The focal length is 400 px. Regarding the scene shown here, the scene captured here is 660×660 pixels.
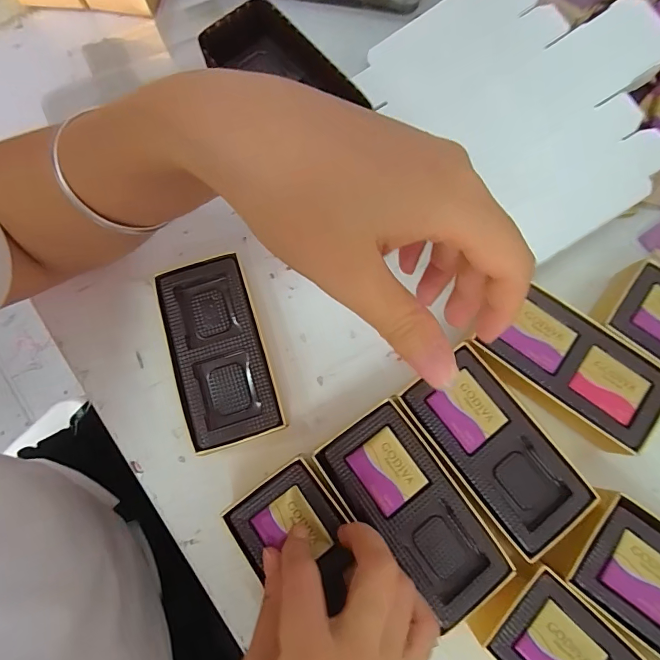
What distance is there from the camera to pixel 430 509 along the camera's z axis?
0.743 ft

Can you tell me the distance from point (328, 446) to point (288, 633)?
0.088 meters

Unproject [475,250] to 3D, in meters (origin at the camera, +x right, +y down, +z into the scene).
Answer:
(0.047, -0.026, 0.129)

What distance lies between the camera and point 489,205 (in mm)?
123

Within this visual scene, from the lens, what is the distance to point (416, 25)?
286 millimetres

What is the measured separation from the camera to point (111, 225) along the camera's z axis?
0.612 ft

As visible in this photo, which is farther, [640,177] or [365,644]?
[640,177]

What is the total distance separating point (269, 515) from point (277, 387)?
7.8cm

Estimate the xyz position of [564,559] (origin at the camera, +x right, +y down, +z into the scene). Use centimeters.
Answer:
(12.8, 12.5, 21.6)

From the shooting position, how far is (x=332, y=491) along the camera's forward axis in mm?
226

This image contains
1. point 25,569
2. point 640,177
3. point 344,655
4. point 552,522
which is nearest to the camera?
point 344,655

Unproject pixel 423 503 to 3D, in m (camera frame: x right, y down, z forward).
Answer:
(0.052, 0.098, 0.223)

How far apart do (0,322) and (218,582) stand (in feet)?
3.664

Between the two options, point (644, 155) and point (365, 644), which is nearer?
point (365, 644)

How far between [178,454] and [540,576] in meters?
0.223

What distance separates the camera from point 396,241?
12.9 cm

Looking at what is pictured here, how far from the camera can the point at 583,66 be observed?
0.276m

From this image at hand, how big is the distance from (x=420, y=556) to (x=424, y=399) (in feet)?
0.283

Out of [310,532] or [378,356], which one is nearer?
[310,532]

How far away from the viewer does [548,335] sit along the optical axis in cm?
24.4

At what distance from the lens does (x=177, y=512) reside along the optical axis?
0.817 ft

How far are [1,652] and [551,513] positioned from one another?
0.275 meters

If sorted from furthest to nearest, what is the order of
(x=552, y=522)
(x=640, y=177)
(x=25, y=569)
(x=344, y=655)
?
(x=640, y=177)
(x=552, y=522)
(x=25, y=569)
(x=344, y=655)
